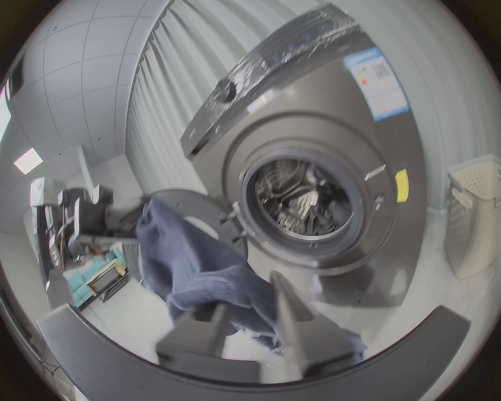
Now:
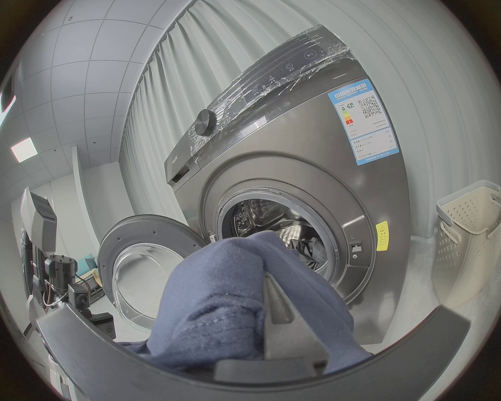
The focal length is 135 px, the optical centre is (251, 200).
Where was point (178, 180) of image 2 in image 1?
[197, 152]
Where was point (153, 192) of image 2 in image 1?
[164, 178]
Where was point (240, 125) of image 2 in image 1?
[262, 90]
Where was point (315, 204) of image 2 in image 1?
[338, 158]
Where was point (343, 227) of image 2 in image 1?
[365, 179]
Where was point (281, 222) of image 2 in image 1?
[297, 191]
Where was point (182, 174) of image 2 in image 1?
[201, 146]
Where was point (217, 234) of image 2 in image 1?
[241, 200]
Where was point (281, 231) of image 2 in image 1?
[298, 199]
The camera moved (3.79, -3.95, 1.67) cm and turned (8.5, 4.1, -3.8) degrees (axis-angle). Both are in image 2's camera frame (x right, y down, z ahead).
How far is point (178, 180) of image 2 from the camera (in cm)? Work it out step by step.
In image 1: (197, 152)
Lens distortion: too large to triangulate
Depth by eye ≈ 40.9 cm
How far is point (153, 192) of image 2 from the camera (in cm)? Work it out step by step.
In image 1: (164, 178)
Lens distortion: too large to triangulate
Depth by eye ≈ 172.0 cm
